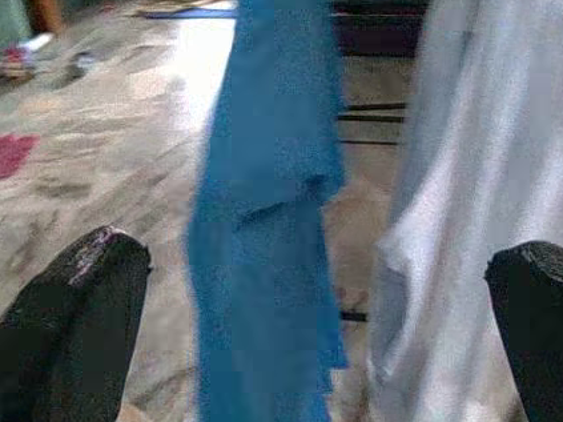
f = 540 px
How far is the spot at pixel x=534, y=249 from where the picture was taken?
Around 0.095 m
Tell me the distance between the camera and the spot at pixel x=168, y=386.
Around 0.955 m
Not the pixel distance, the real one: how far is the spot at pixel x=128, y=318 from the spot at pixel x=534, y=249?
Around 0.073 m
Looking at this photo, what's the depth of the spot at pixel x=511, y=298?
Around 0.094 m
